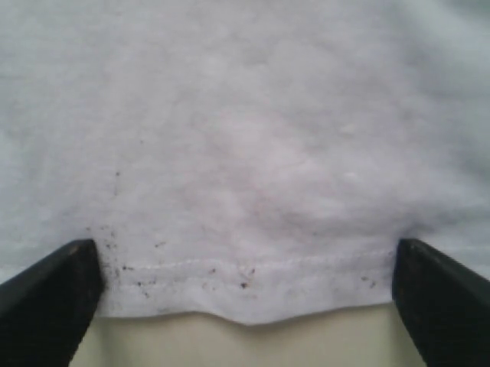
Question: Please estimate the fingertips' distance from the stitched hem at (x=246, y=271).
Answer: 0.5 cm.

